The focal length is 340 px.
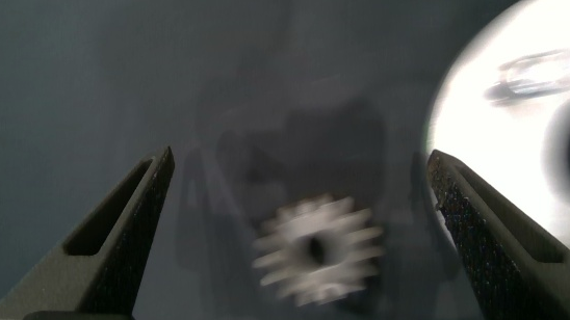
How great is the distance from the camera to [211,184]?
15.4 cm

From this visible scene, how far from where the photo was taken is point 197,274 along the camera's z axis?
0.16 m

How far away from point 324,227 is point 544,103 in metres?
0.10

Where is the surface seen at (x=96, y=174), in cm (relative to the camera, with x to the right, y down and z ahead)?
(-9.0, 0.7, 15.6)

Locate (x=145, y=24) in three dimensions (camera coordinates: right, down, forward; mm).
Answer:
(-63, -61, 149)

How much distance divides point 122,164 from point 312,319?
115 millimetres

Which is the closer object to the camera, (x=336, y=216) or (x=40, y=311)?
(x=40, y=311)

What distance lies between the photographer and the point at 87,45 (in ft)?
0.50

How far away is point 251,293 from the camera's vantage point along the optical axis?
157 millimetres

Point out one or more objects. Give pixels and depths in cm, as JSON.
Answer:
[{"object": "disc", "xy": [501, 116], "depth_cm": 13.8}]

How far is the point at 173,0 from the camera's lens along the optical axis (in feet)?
0.48

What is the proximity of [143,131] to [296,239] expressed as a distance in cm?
8.6

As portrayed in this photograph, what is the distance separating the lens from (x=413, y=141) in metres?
0.15

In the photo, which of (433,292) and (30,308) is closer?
(30,308)

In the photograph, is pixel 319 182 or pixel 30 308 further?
pixel 319 182

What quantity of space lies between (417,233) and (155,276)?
0.406ft

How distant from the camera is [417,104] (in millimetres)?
146

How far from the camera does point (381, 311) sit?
0.15 meters
